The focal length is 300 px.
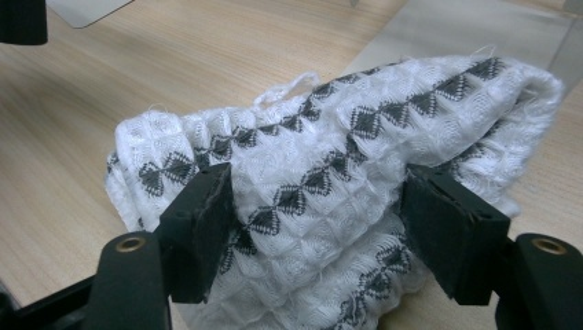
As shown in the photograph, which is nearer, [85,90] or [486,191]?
[486,191]

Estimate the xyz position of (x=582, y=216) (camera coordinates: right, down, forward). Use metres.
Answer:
(0.106, 0.019, 0.108)

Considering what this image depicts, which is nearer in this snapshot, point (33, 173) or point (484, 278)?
point (484, 278)

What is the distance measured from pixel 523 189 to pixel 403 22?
116mm

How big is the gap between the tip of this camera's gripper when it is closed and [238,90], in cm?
7.8

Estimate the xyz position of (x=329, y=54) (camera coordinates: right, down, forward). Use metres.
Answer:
(0.022, -0.063, 0.170)

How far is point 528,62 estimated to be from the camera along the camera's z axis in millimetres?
151

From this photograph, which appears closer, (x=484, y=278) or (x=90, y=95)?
(x=484, y=278)

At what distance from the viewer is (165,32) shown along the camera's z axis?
0.653 ft

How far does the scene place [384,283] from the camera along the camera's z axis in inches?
3.23

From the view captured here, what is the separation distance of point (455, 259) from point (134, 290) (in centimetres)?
6.5

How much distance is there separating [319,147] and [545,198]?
9.3 cm

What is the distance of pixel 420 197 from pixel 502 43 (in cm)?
13.6

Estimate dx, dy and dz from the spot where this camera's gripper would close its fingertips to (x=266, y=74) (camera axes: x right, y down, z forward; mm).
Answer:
(-23, -56, 54)

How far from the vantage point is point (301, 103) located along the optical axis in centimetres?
11.0

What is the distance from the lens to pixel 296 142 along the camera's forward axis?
95mm

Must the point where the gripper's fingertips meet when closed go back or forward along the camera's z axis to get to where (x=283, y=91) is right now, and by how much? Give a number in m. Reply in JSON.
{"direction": "forward", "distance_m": 0.045}

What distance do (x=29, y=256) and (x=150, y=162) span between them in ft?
0.253

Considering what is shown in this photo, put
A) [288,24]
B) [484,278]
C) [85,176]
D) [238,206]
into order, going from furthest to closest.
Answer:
[288,24] > [85,176] > [238,206] > [484,278]

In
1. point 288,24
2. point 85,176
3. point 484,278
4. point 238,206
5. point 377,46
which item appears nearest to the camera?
point 484,278

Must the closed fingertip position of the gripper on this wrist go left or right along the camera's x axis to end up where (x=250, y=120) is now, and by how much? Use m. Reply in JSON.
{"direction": "left", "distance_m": 0.023}

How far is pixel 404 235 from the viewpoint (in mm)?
87

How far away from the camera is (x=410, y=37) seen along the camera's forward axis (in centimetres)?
17.0

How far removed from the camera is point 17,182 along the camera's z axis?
14.4 centimetres

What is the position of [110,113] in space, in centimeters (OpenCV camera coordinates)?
(-9.9, -2.8, 16.3)

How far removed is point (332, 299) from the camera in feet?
0.265
